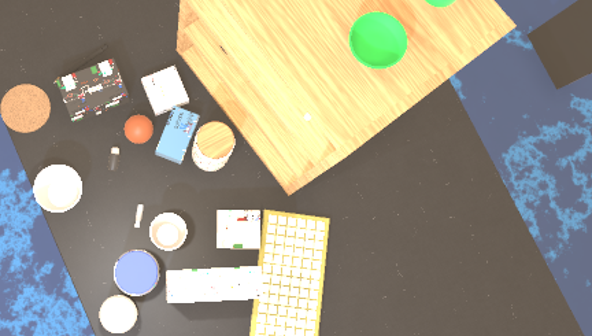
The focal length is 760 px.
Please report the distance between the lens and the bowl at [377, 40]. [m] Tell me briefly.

About 1.10m.

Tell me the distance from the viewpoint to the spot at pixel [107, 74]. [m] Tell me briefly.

It's about 1.44m away.

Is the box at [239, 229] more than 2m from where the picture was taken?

no

